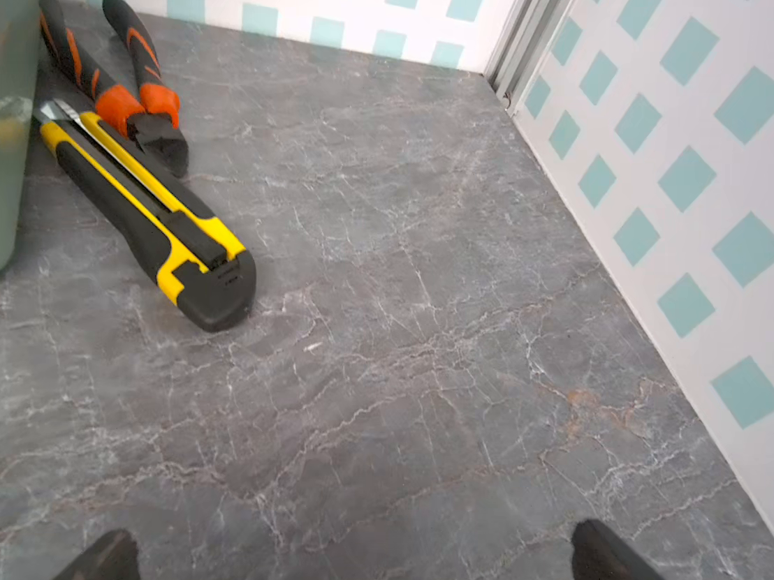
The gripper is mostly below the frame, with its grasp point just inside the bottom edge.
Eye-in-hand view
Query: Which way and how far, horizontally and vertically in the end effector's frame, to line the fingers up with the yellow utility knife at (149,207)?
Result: left 9.2 centimeters, then up 2.9 centimeters
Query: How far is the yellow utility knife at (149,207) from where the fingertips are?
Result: ~17.1 centimeters
